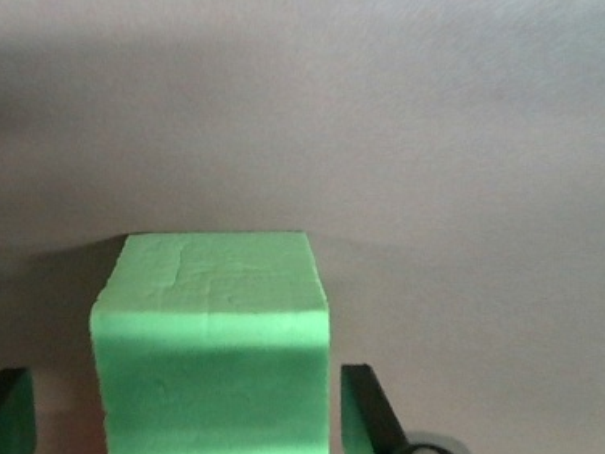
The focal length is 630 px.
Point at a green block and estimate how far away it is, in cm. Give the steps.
Position in the image: (209, 322)
Edges: (98, 375), (327, 375)
Apparent size = 327 − 98 = 229 px
Real size ≈ 5.5 cm
Distance = focal length × real size / apparent size = 630 × 5.5 / 229 = 15.1 cm
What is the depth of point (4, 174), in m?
0.204
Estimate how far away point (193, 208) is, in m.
0.205
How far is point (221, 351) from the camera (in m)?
0.148
